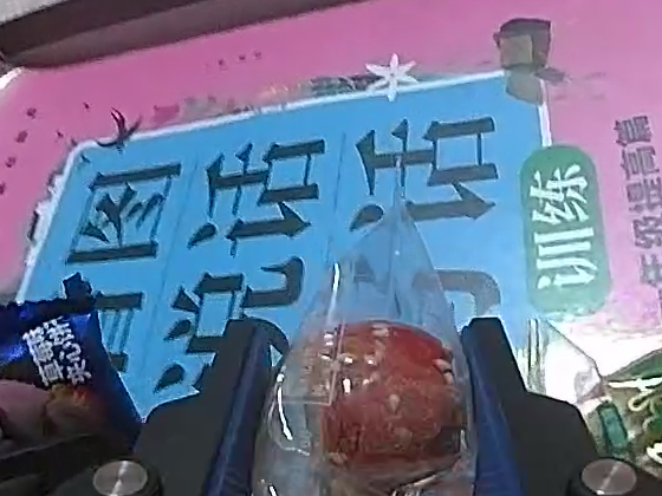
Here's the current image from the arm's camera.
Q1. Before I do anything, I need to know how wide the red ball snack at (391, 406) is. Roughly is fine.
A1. About 2 centimeters

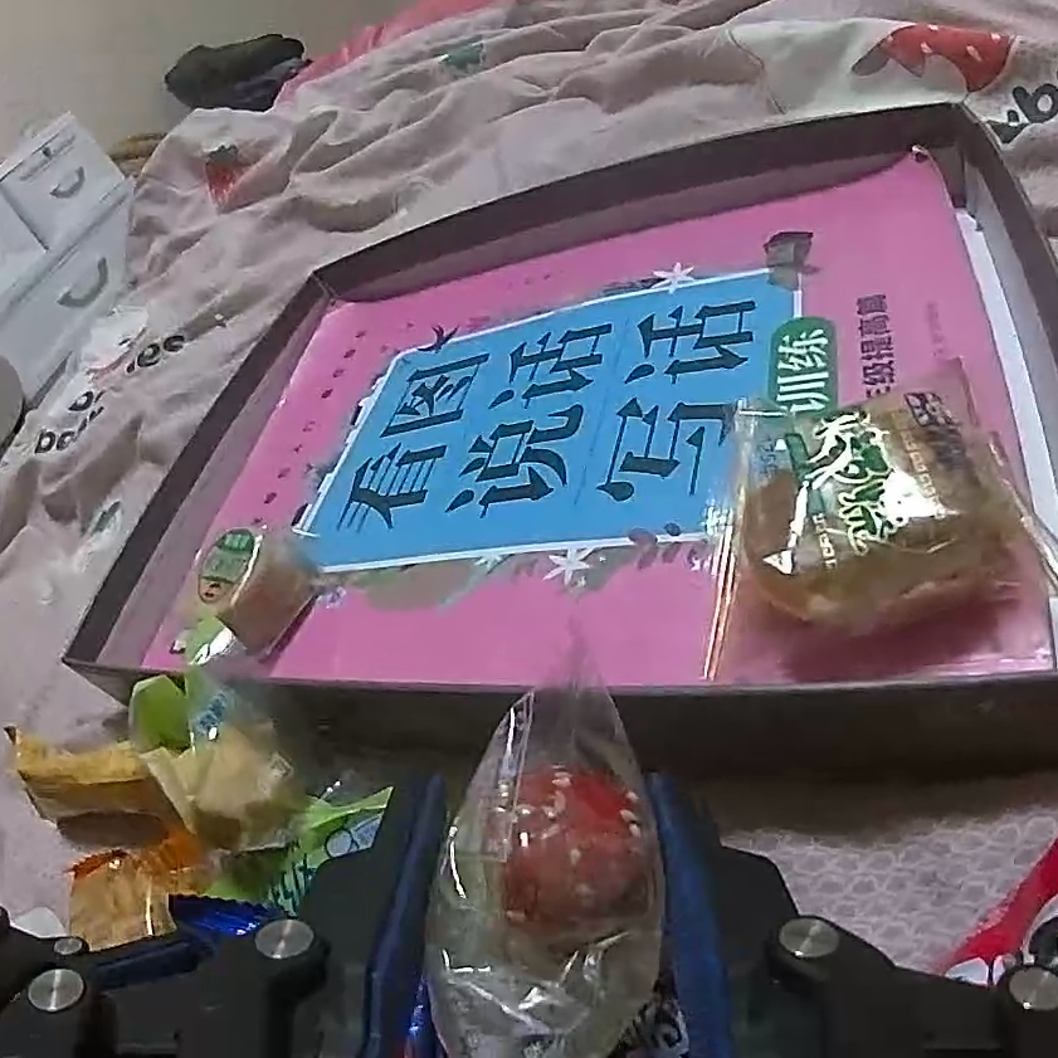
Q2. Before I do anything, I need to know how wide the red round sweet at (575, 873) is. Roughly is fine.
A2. About 2 centimeters

